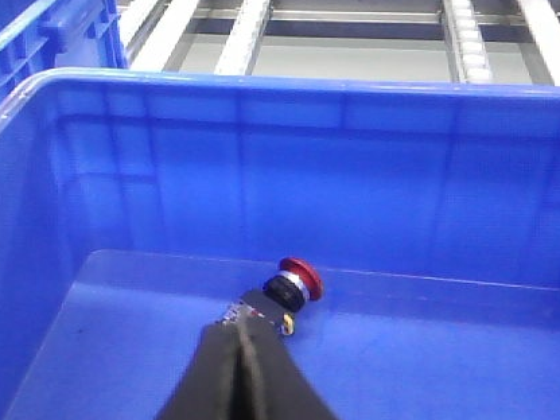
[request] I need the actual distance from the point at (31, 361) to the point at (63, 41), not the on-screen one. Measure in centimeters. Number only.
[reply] 28.2
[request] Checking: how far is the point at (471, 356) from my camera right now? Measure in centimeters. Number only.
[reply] 46.1
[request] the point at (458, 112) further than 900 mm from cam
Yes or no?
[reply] no
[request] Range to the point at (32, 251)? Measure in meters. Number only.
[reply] 0.437
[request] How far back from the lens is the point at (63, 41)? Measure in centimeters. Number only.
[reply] 57.0
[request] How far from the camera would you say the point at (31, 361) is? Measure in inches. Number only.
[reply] 17.5
